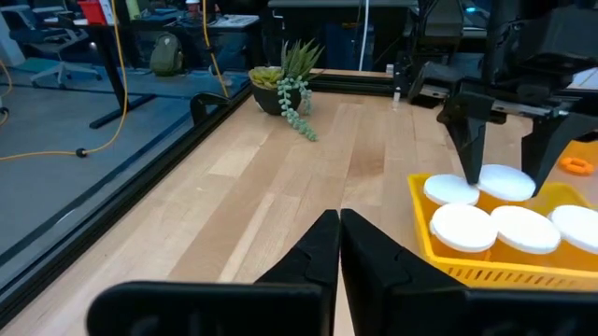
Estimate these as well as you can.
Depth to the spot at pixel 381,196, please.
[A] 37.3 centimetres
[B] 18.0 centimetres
[A]
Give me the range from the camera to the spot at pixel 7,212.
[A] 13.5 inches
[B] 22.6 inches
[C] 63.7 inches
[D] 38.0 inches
[C]
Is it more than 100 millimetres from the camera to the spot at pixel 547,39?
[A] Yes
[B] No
[A]
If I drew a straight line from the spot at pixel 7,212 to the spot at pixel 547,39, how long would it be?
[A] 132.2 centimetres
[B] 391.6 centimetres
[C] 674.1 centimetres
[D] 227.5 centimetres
[D]
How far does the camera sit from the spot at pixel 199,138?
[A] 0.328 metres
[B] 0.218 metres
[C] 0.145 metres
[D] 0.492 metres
[D]
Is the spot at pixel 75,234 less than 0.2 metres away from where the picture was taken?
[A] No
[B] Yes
[A]
